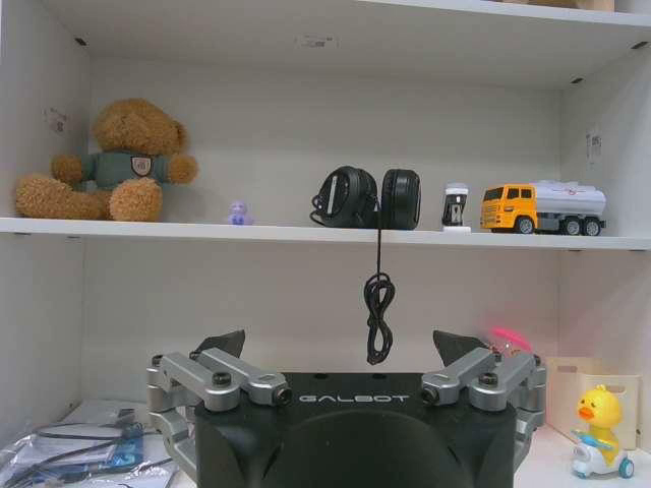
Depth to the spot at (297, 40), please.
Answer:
26.2 in
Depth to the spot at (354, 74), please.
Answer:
31.1 in
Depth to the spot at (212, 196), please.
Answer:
30.2 in
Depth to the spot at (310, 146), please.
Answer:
31.0 in
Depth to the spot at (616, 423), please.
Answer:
22.3 in
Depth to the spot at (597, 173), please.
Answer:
29.4 in
